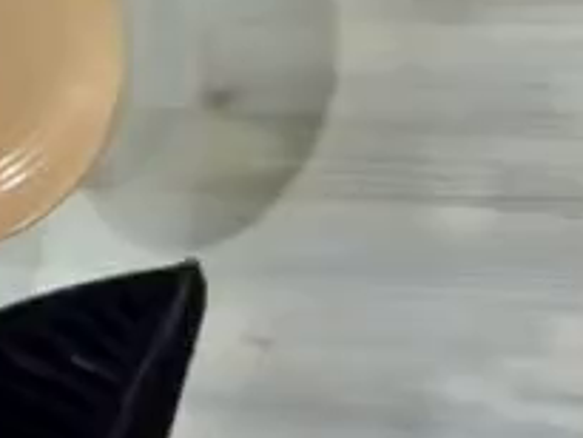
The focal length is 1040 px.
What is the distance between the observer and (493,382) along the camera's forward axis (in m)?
0.49

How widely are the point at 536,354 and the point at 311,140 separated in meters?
0.16

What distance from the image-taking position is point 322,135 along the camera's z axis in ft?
1.77

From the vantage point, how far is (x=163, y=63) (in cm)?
58.2

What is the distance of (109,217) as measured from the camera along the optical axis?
1.940 ft

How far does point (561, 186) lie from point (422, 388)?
120 mm

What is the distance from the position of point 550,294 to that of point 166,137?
0.23 meters

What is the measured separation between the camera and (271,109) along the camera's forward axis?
1.812ft

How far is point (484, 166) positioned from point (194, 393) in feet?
0.64

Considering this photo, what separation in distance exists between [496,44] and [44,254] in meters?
0.28

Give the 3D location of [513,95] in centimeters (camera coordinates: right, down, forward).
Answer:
(10.8, -6.0, 49.6)

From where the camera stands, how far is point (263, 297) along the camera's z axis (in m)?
0.55

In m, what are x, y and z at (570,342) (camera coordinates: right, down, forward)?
(0.131, 0.058, 0.477)

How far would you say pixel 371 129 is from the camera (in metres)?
0.53

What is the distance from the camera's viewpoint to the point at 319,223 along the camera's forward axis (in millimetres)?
536

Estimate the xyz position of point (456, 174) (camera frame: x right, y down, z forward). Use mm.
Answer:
(81, -22, 506)

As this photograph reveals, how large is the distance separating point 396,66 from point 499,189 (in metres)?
0.08

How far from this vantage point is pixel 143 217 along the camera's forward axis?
0.58 metres
